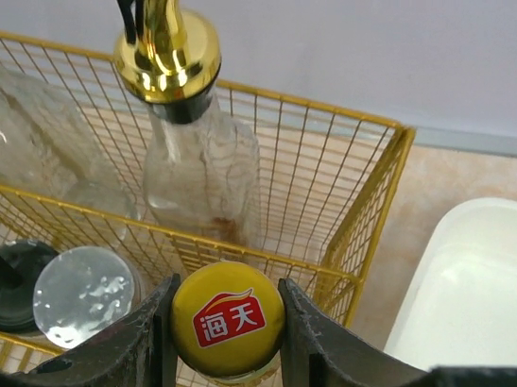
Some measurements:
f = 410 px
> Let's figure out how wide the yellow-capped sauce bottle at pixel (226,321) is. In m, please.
0.031
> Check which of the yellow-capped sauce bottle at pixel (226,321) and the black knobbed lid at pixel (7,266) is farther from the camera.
black knobbed lid
